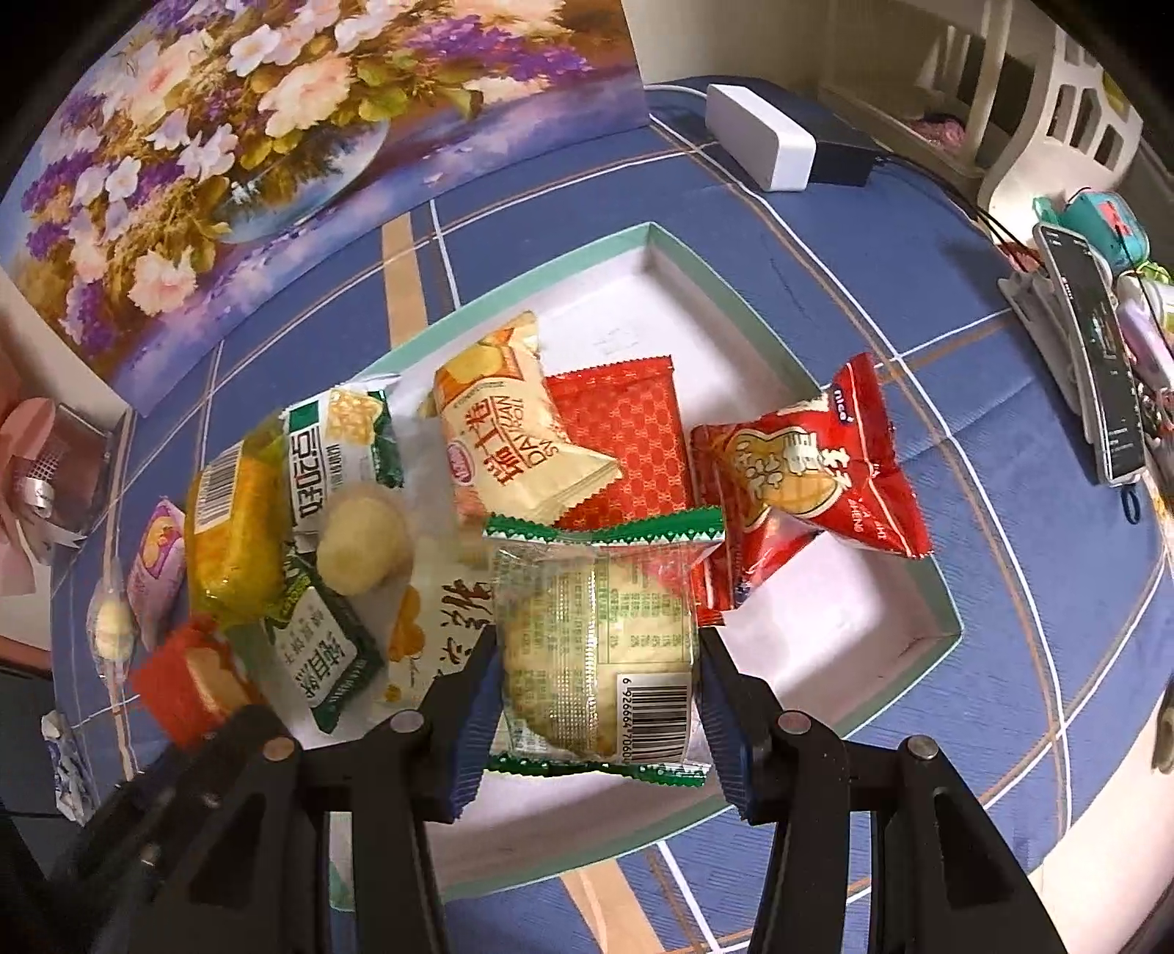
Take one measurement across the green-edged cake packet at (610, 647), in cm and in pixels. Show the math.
Actual span ~ 4.9 cm
Opposite edges: (502, 649), (697, 646)
Span in pixels = sqrt((697 - 502)**2 + (649 - 646)**2) = 195 px
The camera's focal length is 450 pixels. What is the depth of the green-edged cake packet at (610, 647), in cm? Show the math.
Distance from the camera = focal length * actual span / span in pixels = 450 * 4.9 / 195 = 11.3 cm
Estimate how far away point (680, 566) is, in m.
0.113
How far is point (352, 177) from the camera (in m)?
0.238
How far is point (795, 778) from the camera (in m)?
0.061
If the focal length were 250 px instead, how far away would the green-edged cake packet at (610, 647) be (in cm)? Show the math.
Distance from the camera = focal length * actual span / span in pixels = 250 * 4.9 / 195 = 6.3 cm
